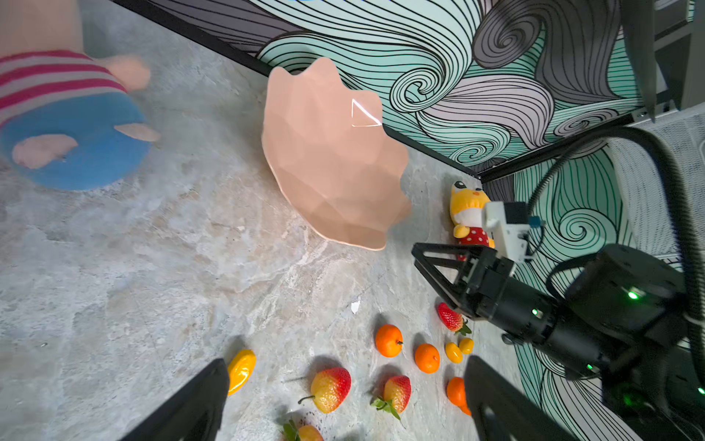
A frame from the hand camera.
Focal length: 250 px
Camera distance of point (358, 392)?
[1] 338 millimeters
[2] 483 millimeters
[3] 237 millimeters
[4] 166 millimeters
[1] 338 millimeters

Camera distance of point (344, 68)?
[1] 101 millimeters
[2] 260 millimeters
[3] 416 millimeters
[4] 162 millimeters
[3] 416 millimeters

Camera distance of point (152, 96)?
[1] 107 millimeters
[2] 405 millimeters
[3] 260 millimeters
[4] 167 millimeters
[3] 260 millimeters

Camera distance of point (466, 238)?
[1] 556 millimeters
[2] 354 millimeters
[1] 556 millimeters

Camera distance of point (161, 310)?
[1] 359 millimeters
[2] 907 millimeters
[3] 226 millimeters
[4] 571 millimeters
[3] 226 millimeters

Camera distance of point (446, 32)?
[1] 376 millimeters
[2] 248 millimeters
[1] 376 millimeters

